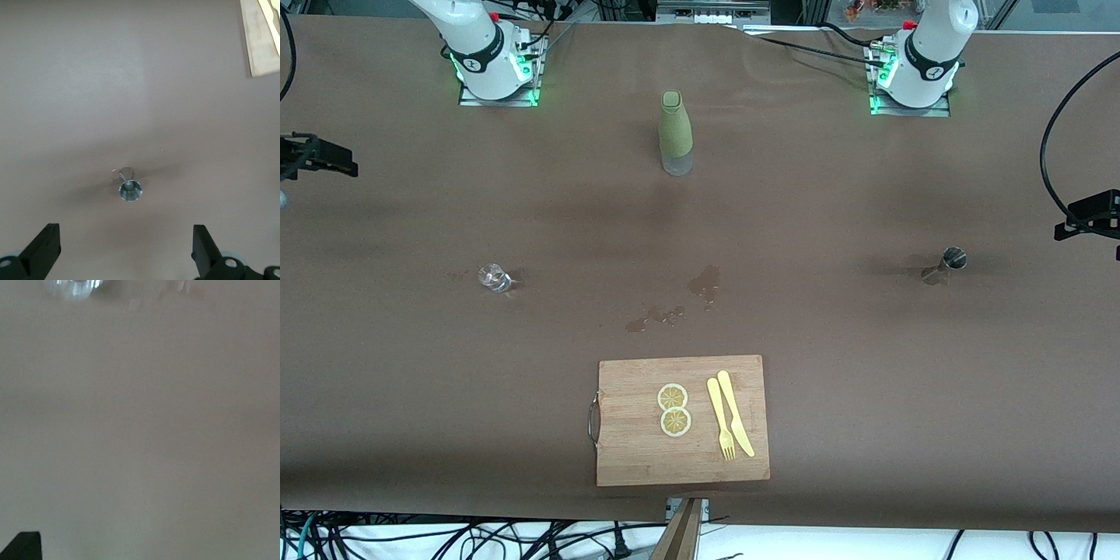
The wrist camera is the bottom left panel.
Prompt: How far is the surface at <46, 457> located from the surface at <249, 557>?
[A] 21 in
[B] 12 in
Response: B

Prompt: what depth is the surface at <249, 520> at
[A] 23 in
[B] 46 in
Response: A

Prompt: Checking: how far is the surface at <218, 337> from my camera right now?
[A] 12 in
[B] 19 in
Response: B

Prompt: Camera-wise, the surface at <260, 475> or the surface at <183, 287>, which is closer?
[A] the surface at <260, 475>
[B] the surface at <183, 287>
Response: B

